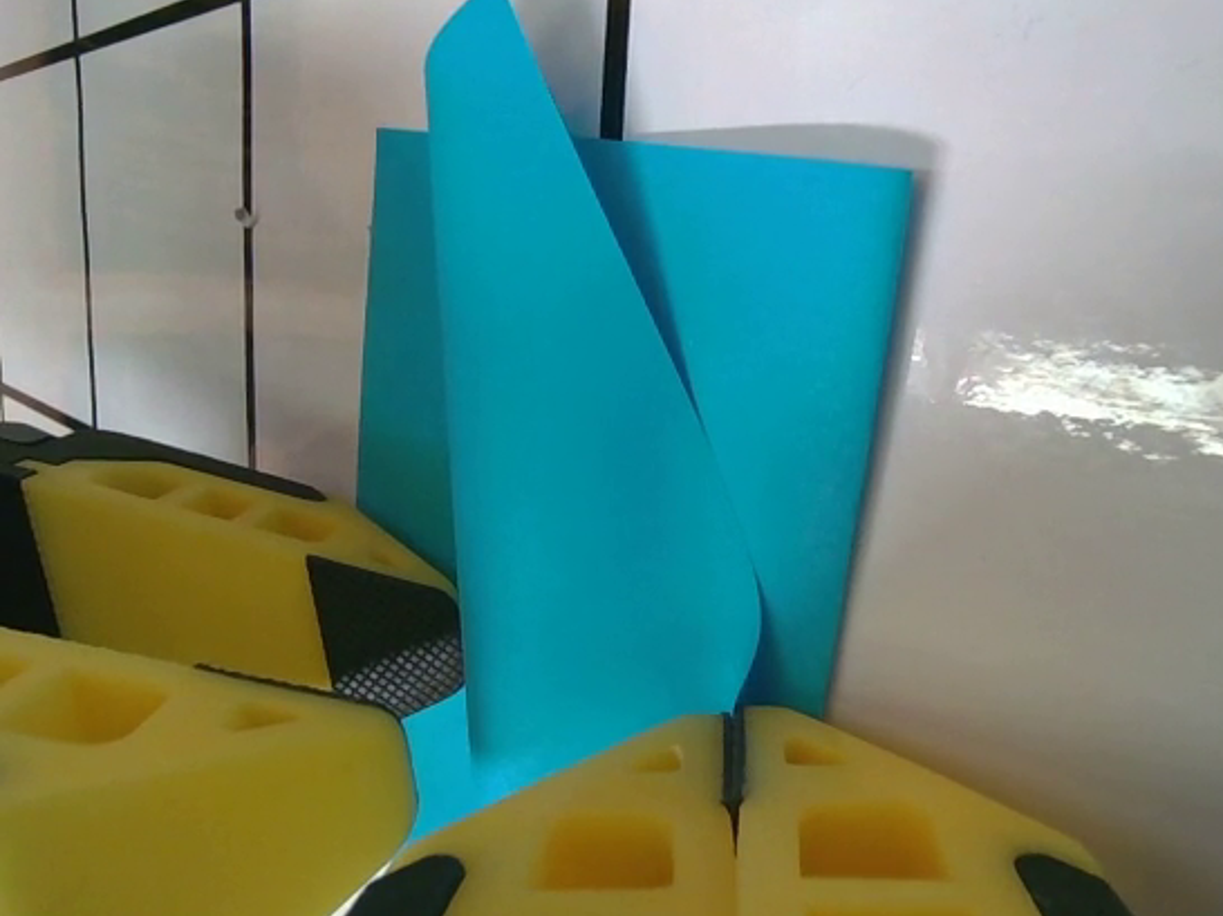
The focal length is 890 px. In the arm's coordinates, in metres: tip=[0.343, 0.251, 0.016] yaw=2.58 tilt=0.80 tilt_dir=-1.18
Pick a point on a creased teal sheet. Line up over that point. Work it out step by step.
Creased teal sheet: at (650, 372)
Spot straight below the gripper: (765, 748)
Gap right in the image ≈ -0.008 m
Gap up in the image ≈ 0.041 m
Image right, in the arm's axes = (cos(yaw), sin(yaw)) = (cos(2.58), sin(2.58)) = (-0.846, 0.533)
Image up, in the arm's axes = (-sin(yaw), cos(yaw)) = (-0.533, -0.846)
Move = gap right × image right + gap up × image up = -0.008 × (-0.846, 0.533) + 0.041 × (-0.533, -0.846) = (-0.015, -0.039) m
Target = tip + move = (0.343, 0.251) + (-0.015, -0.039) = (0.328, 0.212) m
Length of the move = √((-0.015)² + (-0.039)²) = 0.042 m
Already lined up (within 0.02 m)? 0.042 ≥ 0.02, so no
